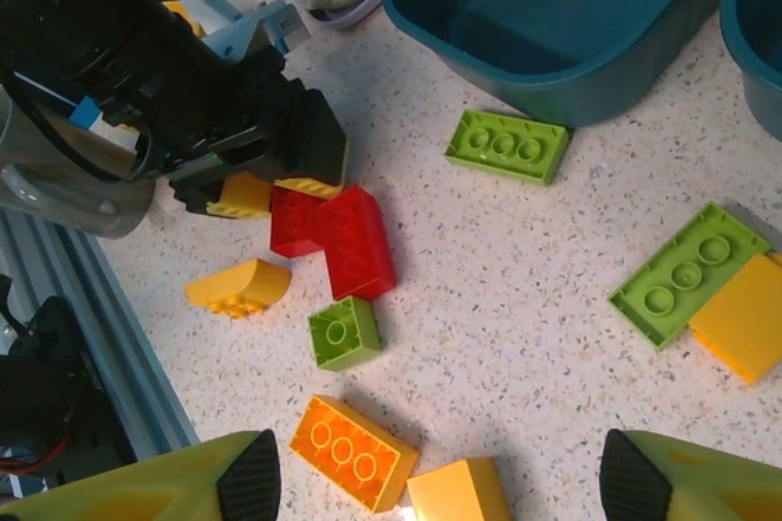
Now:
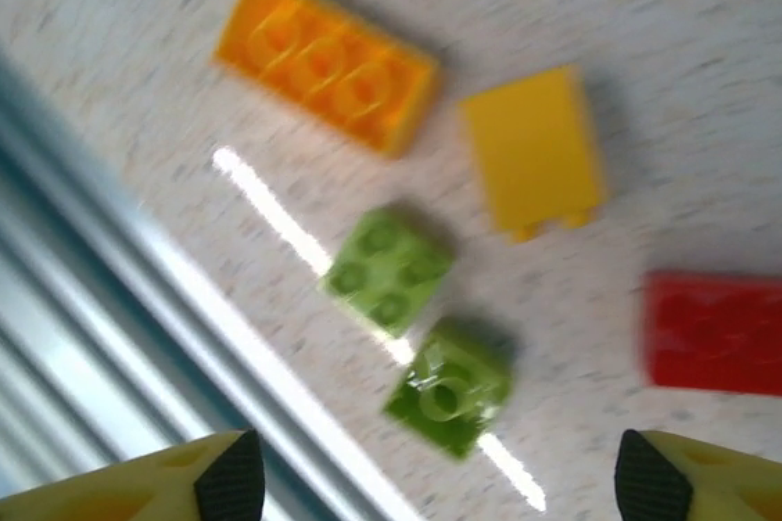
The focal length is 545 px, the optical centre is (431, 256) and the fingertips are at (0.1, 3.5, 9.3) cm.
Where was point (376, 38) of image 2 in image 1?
[376, 433]
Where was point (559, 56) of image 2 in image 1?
[488, 438]
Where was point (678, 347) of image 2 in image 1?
out of view
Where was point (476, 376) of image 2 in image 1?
out of view
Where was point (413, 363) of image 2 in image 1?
out of view
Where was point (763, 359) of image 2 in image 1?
out of view
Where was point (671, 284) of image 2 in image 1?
out of view
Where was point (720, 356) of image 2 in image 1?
out of view
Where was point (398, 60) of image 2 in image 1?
[387, 447]
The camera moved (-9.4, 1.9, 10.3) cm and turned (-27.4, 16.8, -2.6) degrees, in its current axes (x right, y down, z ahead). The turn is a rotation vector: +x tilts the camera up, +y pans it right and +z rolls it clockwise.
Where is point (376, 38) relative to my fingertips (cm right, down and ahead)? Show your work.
Same point in image 1: (376, 433)
Lens distortion: small
Without the rotation = (376, 433) rotated by (27.4, -16.8, 2.6) degrees = (204, 160)
Disparity in x = 204 − 376 = -172 px
Pixels from centre = 204 − 431 = -227 px
Depth = (focal length × move right − pixels from centre × move ahead) ÷ disparity = (545 × (-9.4) − (-227) × 10.3) ÷ (-172) = (-5123 − (-2338.1)) ÷ (-172) = -2784.9 ÷ (-172) = 16.2 cm
Right of the camera = (x − centre x) × depth ÷ focal length = (376 − 431) × 16.2 ÷ 545 = -1.6 cm
Down from the camera = (y − centre y) × depth ÷ focal length = (38 − 256) × 16.2 ÷ 545 = -6.5 cm
Offset = (right, down, depth) − fingertips = (-1.6, -6.5, 16.2) − (0.1, 3.5, 9.3) = (-1.7, -10.0, 6.9) cm
If I closed now, would that point be between the fingertips? no
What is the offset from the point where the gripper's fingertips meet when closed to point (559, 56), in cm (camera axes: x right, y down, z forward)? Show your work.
Same point in image 1: (488, 438)
Lens distortion: small
Without the rotation = (488, 438) rotated by (27.4, -16.8, 2.6) degrees = (322, 168)
Disparity in x = 322 − 559 = -237 px
Pixels from centre = 322 − 431 = -109 px
Depth = (focal length × move right − pixels from centre × move ahead) ÷ disparity = (545 × (-9.4) − (-109) × 10.3) ÷ (-237) = (-5123 − (-1122.7)) ÷ (-237) = -4000.3 ÷ (-237) = 16.9 cm
Right of the camera = (x − centre x) × depth ÷ focal length = (559 − 431) × 16.9 ÷ 545 = 4.0 cm
Down from the camera = (y − centre y) × depth ÷ focal length = (56 − 256) × 16.9 ÷ 545 = -6.2 cm
Offset = (right, down, depth) − fingertips = (4.0, -6.2, 16.9) − (0.1, 3.5, 9.3) = (3.9, -9.7, 7.6) cm
If I closed now, would that point be between the fingertips? no
